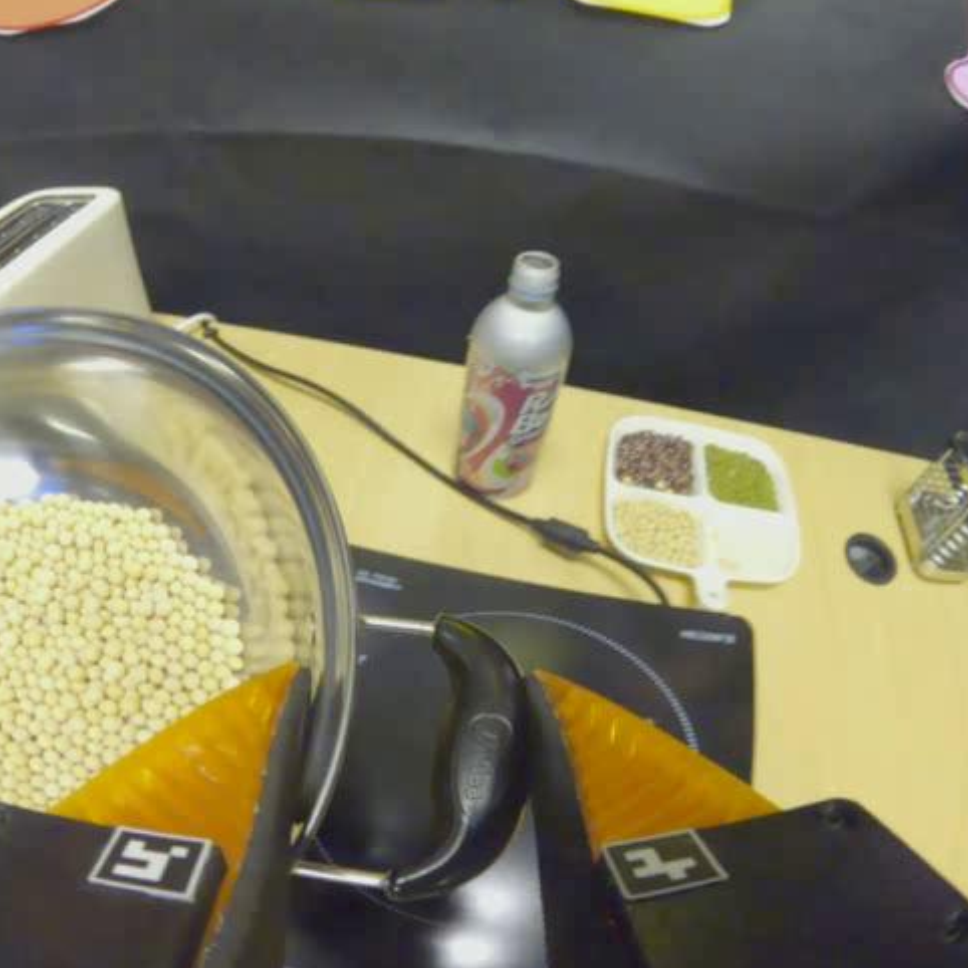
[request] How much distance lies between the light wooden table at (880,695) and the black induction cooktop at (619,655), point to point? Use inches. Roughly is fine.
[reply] 9 in
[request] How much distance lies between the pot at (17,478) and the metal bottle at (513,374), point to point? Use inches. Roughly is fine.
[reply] 11 in
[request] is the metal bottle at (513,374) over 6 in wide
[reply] no
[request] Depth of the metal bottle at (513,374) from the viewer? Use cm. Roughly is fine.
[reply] 38 cm
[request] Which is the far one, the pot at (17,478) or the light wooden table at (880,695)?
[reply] the light wooden table
